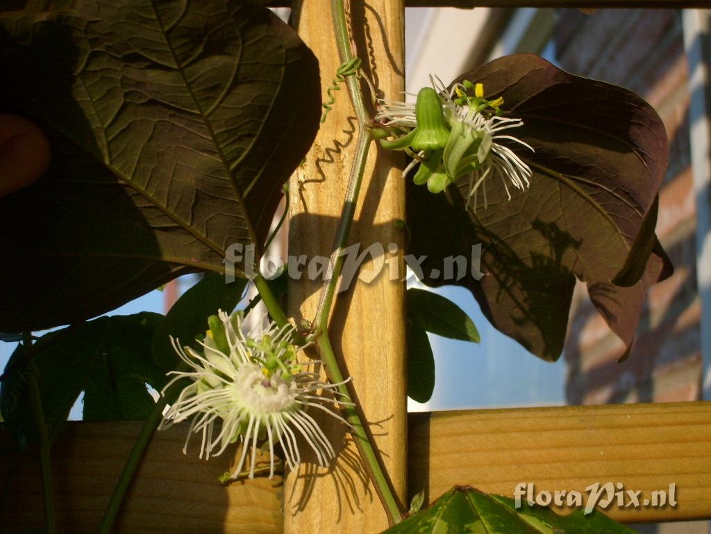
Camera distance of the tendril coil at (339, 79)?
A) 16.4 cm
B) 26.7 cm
B)

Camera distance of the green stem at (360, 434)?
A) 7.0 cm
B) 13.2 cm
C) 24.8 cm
C)

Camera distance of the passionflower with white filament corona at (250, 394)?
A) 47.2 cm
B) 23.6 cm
B)

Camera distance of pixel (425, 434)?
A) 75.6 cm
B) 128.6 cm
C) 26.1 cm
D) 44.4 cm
C)

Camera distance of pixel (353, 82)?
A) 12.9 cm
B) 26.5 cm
B)

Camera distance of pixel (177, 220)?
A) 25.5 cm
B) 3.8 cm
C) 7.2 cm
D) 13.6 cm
A)

